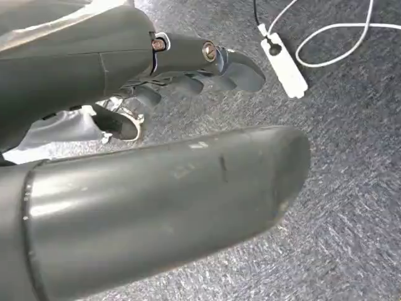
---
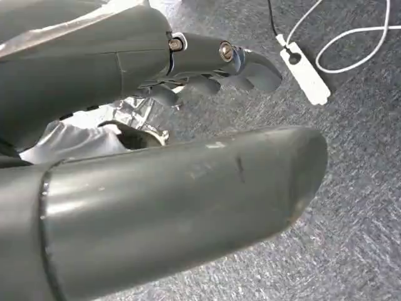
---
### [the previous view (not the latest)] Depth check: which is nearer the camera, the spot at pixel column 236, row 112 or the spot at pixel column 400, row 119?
The spot at pixel column 400, row 119

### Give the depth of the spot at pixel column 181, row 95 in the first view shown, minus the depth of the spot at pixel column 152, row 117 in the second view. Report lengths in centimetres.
-17.1 cm

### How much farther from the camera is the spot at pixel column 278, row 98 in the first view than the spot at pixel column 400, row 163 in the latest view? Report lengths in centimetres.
19.0 cm

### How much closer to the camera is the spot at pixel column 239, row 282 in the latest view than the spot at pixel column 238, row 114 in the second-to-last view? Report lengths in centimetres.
12.0 cm

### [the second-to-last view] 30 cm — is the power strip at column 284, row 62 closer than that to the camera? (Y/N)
N

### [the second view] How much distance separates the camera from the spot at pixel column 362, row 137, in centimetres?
55.7 cm

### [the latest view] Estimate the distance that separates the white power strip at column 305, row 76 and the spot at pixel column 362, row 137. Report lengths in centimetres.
20.7 cm

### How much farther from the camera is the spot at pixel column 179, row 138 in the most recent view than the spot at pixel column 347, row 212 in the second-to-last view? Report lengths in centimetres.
38.6 cm

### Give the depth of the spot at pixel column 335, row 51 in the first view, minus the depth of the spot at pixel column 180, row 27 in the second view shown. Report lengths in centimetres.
-50.5 cm

